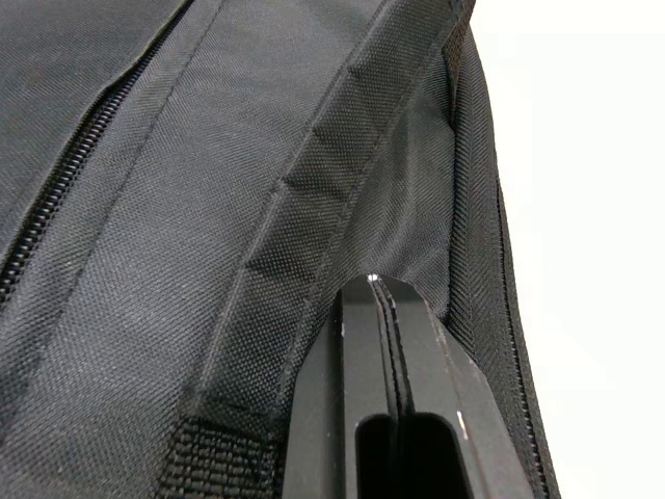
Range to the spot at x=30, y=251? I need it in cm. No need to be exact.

8cm

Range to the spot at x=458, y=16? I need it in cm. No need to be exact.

11cm

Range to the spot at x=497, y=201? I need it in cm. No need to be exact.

12cm

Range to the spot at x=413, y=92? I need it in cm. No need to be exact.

11cm

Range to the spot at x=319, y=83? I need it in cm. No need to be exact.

11cm

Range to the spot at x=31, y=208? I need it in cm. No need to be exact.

8cm

